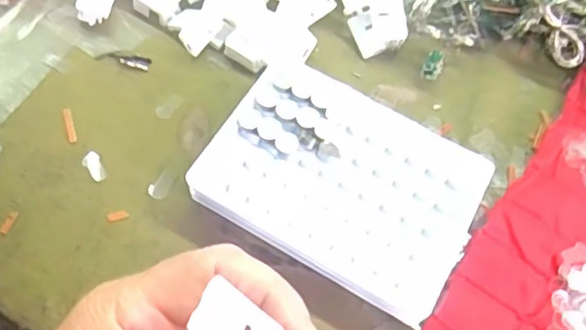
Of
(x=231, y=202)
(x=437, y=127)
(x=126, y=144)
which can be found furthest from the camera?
(x=437, y=127)

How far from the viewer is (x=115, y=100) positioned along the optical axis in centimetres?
33.7

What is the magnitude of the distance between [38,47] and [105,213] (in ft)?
0.38

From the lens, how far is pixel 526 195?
33.3 cm

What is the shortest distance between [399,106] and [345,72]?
39 millimetres

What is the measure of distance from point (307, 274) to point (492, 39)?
0.20 metres

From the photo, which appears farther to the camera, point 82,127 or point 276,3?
point 276,3

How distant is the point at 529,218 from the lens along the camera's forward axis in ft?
1.07

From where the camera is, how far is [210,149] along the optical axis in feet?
0.99

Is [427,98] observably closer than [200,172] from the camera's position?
No

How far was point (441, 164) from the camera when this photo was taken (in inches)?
12.51

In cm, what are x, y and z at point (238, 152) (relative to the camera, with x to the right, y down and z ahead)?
(-2.7, -0.6, 30.4)

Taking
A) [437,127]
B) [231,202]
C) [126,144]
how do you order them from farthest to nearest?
[437,127] → [126,144] → [231,202]

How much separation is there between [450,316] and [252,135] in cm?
13.2

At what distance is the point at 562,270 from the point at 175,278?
0.22m

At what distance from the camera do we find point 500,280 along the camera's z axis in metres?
0.31

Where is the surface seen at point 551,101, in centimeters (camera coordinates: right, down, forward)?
(16.1, -4.0, 38.2)

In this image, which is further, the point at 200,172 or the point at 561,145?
the point at 561,145

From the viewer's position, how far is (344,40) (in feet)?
1.25

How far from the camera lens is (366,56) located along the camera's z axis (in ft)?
1.24

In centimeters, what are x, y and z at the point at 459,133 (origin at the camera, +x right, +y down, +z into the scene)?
(9.8, -1.9, 35.9)

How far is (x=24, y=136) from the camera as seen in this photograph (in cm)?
31.8

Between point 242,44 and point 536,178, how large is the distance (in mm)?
183
